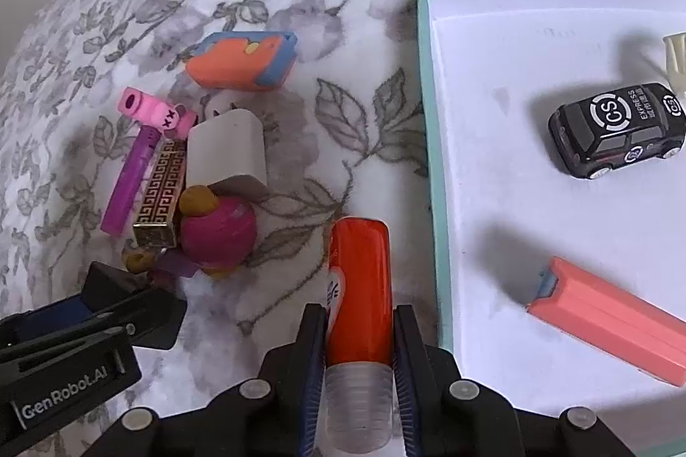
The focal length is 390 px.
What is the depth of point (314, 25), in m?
0.23
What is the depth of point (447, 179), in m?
0.17
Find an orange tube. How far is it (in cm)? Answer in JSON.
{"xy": [358, 304], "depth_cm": 10.4}
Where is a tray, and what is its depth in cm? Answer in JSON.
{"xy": [497, 189], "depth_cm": 16.4}
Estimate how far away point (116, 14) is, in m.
0.34
